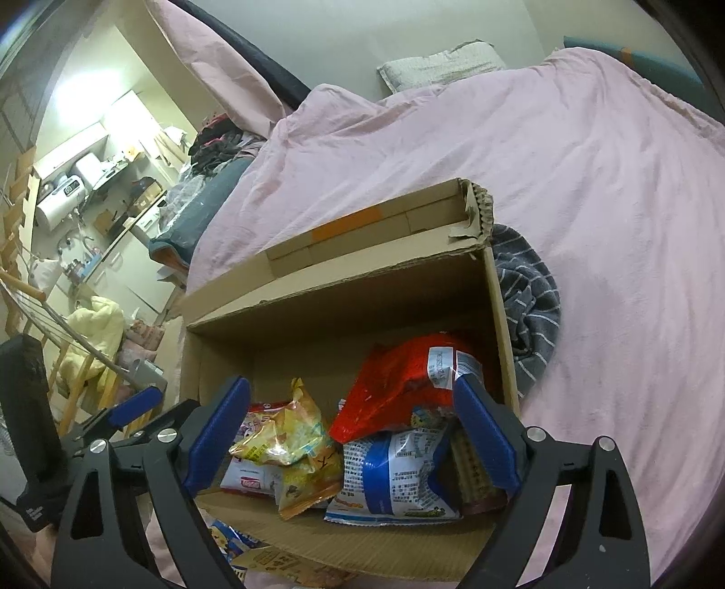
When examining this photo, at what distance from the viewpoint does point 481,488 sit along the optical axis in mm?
156

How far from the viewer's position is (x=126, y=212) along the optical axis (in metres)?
2.06

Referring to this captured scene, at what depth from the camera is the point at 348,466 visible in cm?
16.6

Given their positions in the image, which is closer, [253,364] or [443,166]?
[253,364]

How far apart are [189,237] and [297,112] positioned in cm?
56.8

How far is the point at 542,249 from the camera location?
0.26 meters

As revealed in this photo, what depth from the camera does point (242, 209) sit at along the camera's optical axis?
54.0 centimetres

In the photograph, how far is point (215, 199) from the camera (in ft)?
1.86

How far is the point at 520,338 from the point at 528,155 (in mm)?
355

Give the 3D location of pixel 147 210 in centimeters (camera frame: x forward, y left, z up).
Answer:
(212.6, 203.6, 90.7)

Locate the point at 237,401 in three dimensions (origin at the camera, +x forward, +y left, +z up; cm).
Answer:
(9.9, 4.5, -4.0)

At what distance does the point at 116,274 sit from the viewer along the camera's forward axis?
178.7cm

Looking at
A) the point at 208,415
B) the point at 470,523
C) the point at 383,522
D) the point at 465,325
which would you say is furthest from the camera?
the point at 465,325

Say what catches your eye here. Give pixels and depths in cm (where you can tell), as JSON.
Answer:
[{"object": "open cardboard box", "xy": [499, 308], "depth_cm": 12.2}, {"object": "yellow snack bag", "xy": [290, 426], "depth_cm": 19.3}, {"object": "red snack bag", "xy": [399, 381], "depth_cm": 15.7}, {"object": "blue snack packet", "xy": [231, 544]}, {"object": "grey striped cloth", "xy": [530, 299], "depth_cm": 20.1}]

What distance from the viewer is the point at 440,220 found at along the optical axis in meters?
0.30

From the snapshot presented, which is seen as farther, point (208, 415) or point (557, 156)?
point (557, 156)

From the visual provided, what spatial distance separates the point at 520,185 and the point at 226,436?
438mm

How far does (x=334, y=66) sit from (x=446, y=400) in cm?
156.4
